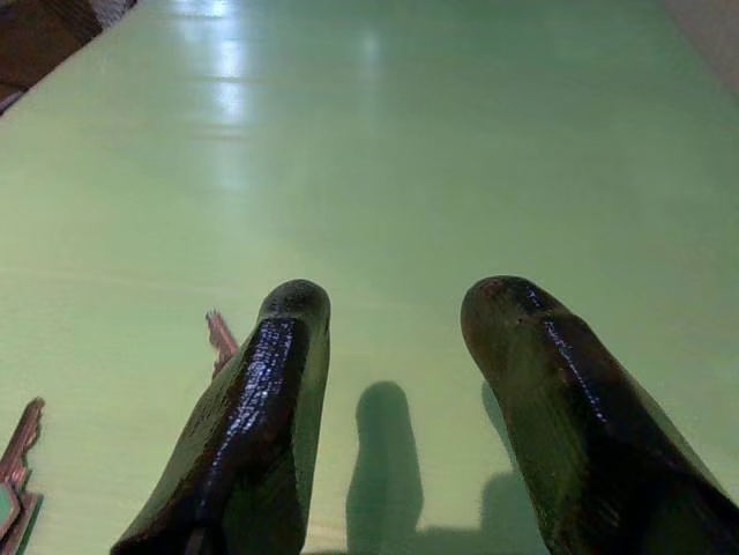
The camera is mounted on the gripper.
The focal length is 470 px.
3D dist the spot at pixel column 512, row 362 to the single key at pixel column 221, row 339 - 10.8 cm
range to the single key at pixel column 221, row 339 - 16.0 cm
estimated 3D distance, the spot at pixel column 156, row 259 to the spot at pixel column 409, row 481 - 12.9 cm
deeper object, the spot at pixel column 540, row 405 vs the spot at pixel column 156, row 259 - the spot at pixel column 156, row 259
